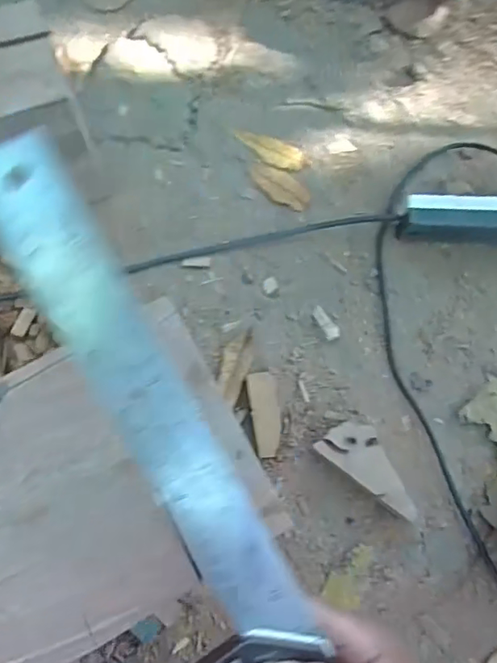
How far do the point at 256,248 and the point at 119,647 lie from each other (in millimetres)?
463

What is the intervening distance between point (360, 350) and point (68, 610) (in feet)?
1.384

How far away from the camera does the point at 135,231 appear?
24.45 inches

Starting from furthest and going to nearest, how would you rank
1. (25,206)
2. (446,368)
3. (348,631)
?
(446,368)
(348,631)
(25,206)

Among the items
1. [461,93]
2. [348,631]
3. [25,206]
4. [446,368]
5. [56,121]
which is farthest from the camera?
[461,93]

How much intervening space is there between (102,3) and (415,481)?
0.765m

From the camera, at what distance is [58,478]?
11.86 inches

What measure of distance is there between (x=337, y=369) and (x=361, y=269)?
130 mm

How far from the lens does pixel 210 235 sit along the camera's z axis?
0.645 m

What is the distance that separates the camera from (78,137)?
1.757ft

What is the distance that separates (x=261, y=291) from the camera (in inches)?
24.89

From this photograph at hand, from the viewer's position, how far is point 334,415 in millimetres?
587

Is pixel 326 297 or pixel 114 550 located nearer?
pixel 114 550

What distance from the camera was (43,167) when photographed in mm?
227

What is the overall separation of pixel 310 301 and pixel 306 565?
297mm

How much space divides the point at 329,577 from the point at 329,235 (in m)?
0.397

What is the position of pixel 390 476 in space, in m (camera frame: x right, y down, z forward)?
(0.147, 0.151, 0.532)

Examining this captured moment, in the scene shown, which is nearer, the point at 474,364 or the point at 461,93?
the point at 474,364

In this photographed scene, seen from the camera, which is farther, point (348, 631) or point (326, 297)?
point (326, 297)

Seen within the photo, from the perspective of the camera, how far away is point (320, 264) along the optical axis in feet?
2.098

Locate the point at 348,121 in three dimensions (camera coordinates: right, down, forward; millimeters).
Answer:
(135, -282, 686)

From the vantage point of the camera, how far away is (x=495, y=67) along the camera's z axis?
709 mm

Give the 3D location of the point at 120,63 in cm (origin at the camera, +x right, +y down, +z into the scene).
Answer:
(-17.5, -36.7, 70.0)
